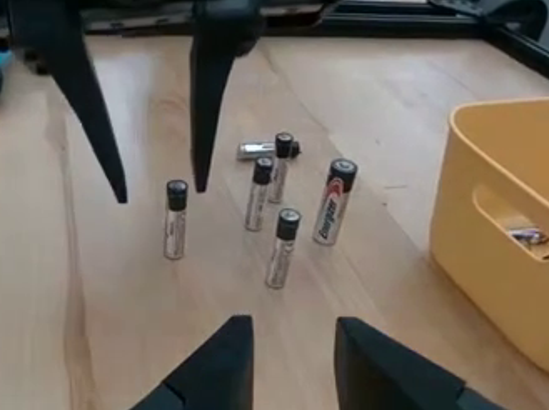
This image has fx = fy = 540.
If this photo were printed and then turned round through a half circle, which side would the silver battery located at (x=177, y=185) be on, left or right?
right
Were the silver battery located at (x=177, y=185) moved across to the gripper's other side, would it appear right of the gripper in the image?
yes
